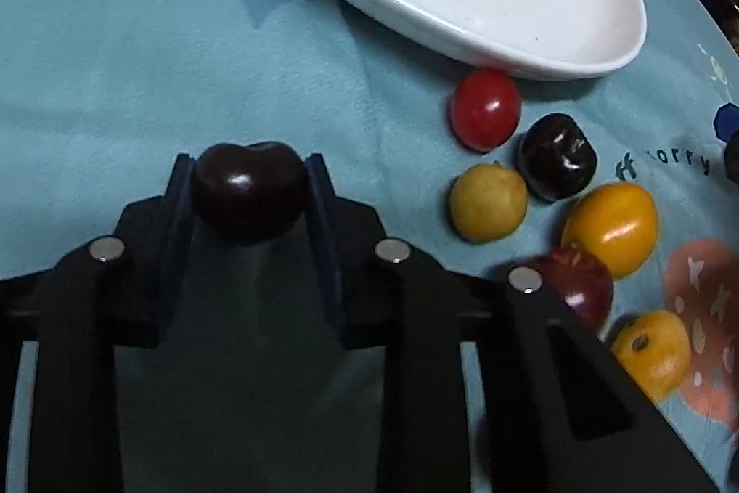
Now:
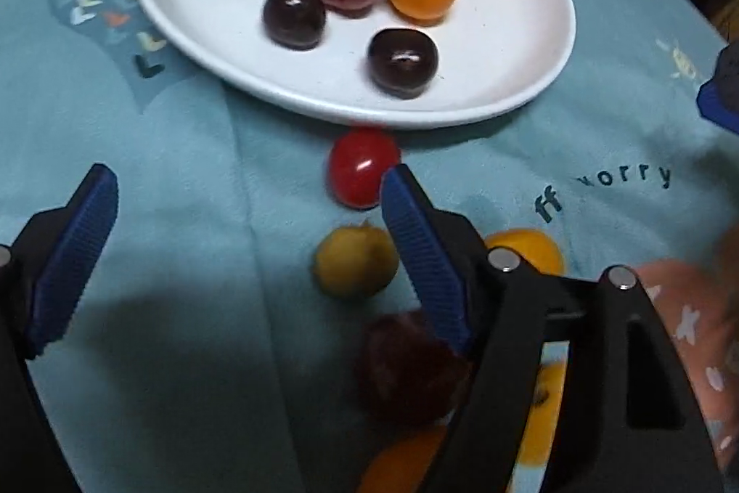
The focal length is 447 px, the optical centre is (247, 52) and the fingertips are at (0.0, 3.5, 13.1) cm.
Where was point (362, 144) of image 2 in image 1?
[491, 85]
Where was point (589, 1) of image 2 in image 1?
out of view
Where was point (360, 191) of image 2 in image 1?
[489, 133]
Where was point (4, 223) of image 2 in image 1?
[79, 144]
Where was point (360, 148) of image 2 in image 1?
[490, 89]
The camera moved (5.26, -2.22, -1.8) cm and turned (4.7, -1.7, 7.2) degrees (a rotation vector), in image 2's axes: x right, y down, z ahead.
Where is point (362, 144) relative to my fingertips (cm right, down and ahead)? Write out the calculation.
In image 1: (491, 85)
Lens distortion: too large to triangulate
Depth ≈ 15.9 cm
Right of the camera ≈ 4.2 cm
Down from the camera ≈ 3.4 cm
Offset = (right, down, depth) - fingertips = (4.2, 3.4, 15.9) - (0.0, 3.5, 13.1) = (4.2, -0.1, 2.8) cm
Is that point where the fingertips would close? no
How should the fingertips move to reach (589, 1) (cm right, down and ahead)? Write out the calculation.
In image 1: out of view, so can't triangulate
Depth ≈ 23.4 cm
Right of the camera ≈ 23.0 cm
Down from the camera ≈ -3.4 cm
Offset = (right, down, depth) - fingertips = (23.0, -3.4, 23.4) - (0.0, 3.5, 13.1) = (23.0, -6.9, 10.3) cm
Is that point where the fingertips would close? no
